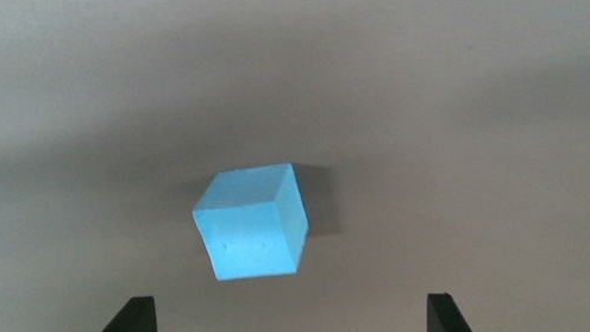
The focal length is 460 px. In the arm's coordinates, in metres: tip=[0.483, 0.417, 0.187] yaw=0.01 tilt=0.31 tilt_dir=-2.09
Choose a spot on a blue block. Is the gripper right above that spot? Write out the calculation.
Blue block: at (250, 217)
Spot straight below the gripper: (346, 120)
Offset right in the image ≈ -0.055 m
Offset up in the image ≈ -0.043 m
Image right, in the arm's axes = (cos(yaw), sin(yaw)) = (cos(0.01), sin(0.01)) = (1.000, 0.010)
Image up, in the arm's axes = (-sin(yaw), cos(yaw)) = (-0.010, 1.000)
Move = offset right * image right + offset up * image up = -0.055 * (1.000, 0.010) + (-0.043) * (-0.010, 1.000) = (-0.055, -0.044) m
Target = tip + move = (0.483, 0.417) + (-0.055, -0.044) = (0.428, 0.373) m
Distance to move = sqrt((-0.055)^2 + (-0.044)^2) = 0.070 m
Lined up (within 0.02 m)? 0.070 >= 0.02, so no
